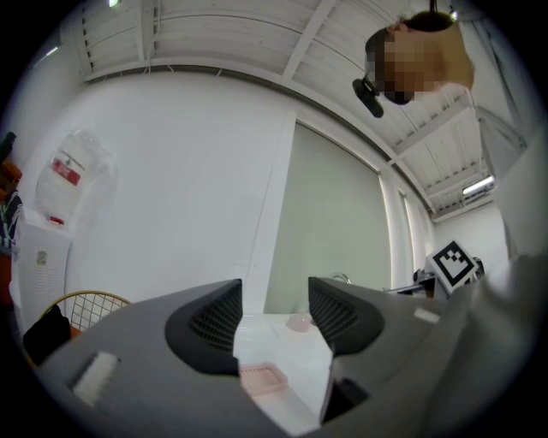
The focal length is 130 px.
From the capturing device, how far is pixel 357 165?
4.904 ft

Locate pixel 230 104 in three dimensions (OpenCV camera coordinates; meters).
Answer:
(-0.371, -0.952, 0.839)

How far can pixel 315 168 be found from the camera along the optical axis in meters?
1.118

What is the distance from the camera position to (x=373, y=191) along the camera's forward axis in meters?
1.448

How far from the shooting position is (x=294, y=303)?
0.677 meters

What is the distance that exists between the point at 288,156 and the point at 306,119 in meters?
0.883

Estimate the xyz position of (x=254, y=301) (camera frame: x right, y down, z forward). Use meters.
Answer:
(-0.086, 0.349, 0.483)

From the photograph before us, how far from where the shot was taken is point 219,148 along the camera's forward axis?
2.171 feet

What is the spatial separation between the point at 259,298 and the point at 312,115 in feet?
5.777

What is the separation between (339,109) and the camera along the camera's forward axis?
1.150 m

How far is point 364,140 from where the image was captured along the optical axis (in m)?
1.468

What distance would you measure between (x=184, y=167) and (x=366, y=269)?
60.30 inches

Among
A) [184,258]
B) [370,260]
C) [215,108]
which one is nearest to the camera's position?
[184,258]

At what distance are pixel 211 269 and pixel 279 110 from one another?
1405 millimetres

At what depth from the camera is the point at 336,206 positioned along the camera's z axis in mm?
1056

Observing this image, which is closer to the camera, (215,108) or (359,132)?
(215,108)

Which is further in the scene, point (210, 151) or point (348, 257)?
point (348, 257)

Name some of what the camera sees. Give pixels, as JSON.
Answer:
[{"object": "red-and-white label", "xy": [65, 169]}]
